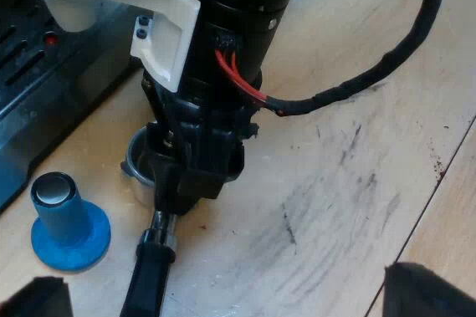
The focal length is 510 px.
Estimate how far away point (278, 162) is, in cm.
38.7
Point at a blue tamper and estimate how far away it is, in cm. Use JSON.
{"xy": [71, 232], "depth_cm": 30.9}
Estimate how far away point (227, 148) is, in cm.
24.5
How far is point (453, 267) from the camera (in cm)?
35.7
